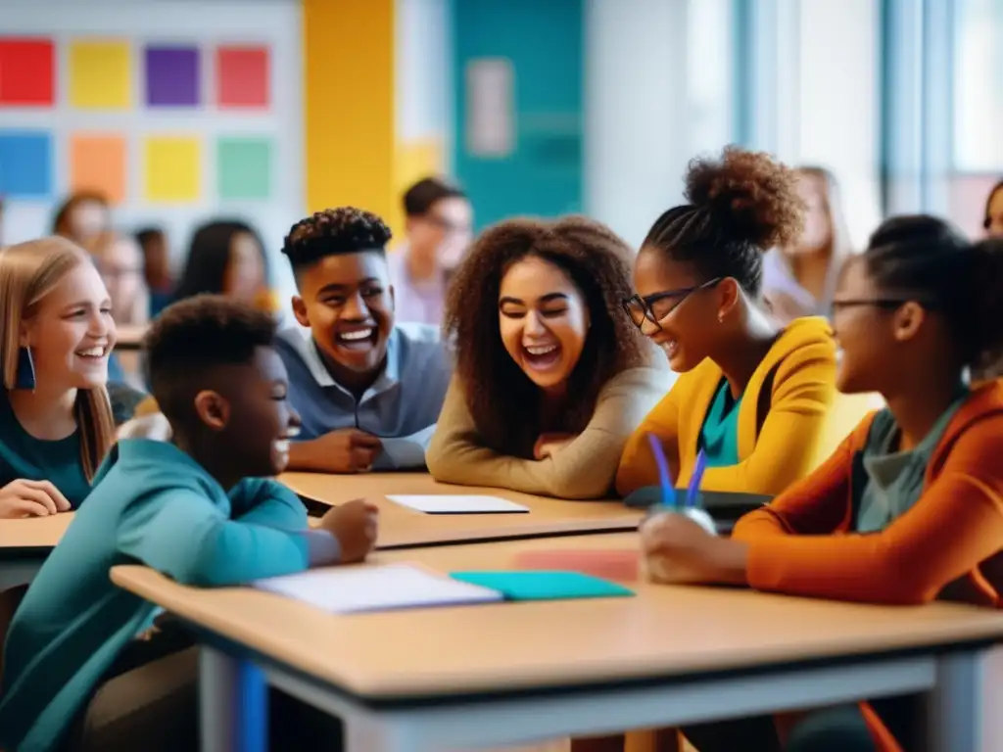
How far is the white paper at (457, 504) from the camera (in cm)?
290.8
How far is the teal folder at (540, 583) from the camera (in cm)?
208.8
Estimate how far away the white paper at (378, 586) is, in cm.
203.9
